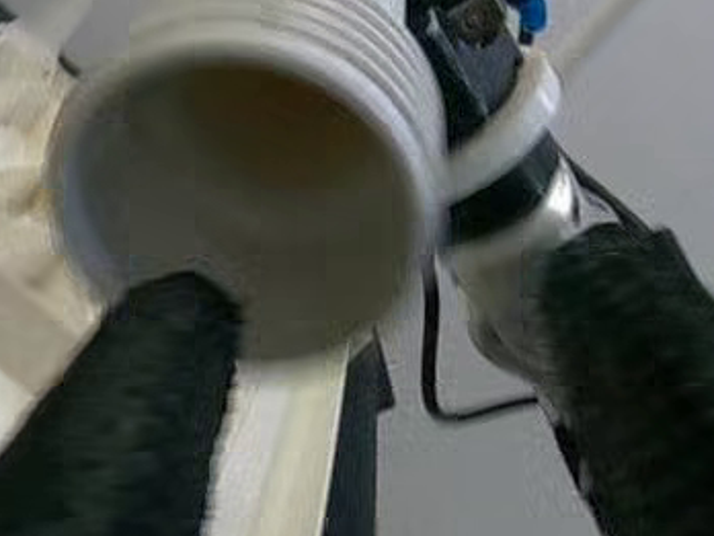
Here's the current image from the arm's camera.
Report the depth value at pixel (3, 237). The camera is 373mm from pixel (3, 237).
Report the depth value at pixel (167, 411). The camera is 74mm from pixel (167, 411).
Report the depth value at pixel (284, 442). The camera is 424mm from pixel (284, 442).
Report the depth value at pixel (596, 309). The camera is 89mm from pixel (596, 309).
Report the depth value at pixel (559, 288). The camera is 98mm from pixel (559, 288).
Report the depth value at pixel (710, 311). The camera is 80mm from pixel (710, 311).
